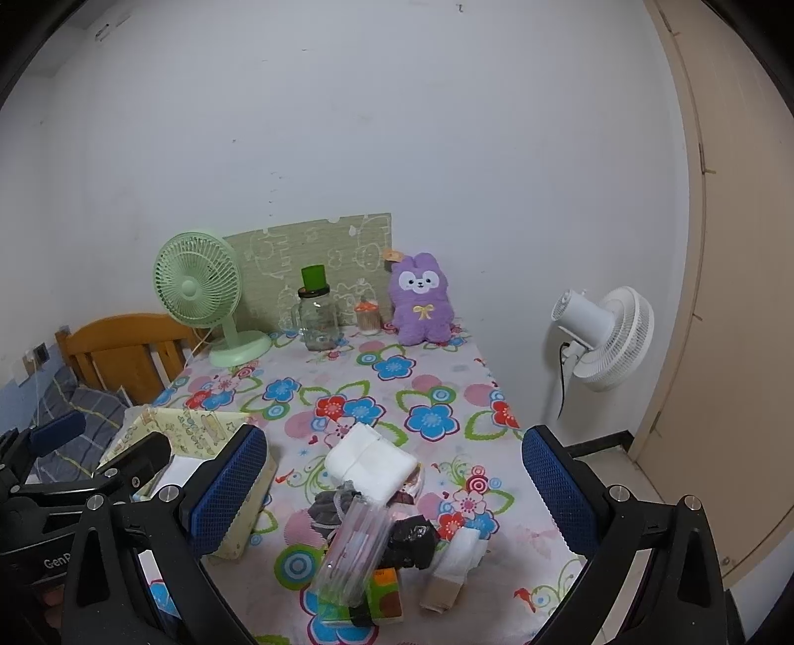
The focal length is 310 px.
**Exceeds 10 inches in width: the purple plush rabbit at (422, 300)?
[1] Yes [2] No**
[2] No

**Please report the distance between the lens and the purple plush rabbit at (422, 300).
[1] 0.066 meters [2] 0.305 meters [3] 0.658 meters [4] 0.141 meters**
[3] 0.658 meters

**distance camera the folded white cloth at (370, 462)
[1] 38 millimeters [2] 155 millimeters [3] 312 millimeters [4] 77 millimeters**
[3] 312 millimeters

